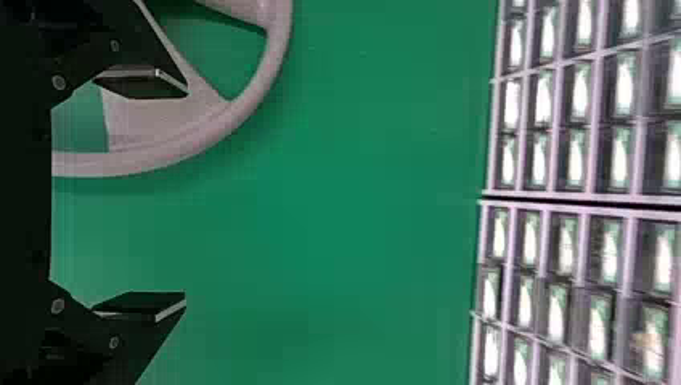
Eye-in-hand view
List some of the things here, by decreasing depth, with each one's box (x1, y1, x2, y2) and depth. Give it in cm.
- small green white packet: [483, 327, 501, 377]; 46.7 cm
- small green white packet: [491, 209, 509, 260]; 46.3 cm
- small green white packet: [500, 136, 517, 186]; 46.3 cm
- small green white packet: [483, 270, 500, 318]; 46.0 cm
- small green white packet: [514, 338, 530, 385]; 43.3 cm
- small green white packet: [532, 133, 548, 186]; 42.8 cm
- small green white packet: [517, 276, 533, 329]; 42.7 cm
- small green white packet: [522, 212, 541, 266]; 42.7 cm
- small green white packet: [548, 286, 567, 343]; 39.4 cm
- small green white packet: [557, 217, 578, 276]; 39.3 cm
- small green white packet: [572, 63, 591, 122]; 39.2 cm
- small green white packet: [567, 130, 586, 188]; 39.2 cm
- small green white packet: [615, 53, 638, 117]; 35.7 cm
- small green white packet: [588, 295, 612, 361]; 35.6 cm
- small green white packet: [610, 127, 631, 189]; 35.6 cm
- small green white packet: [601, 220, 622, 284]; 35.5 cm
- small green white packet: [642, 306, 668, 380]; 32.2 cm
- small green white packet: [654, 223, 678, 294]; 31.9 cm

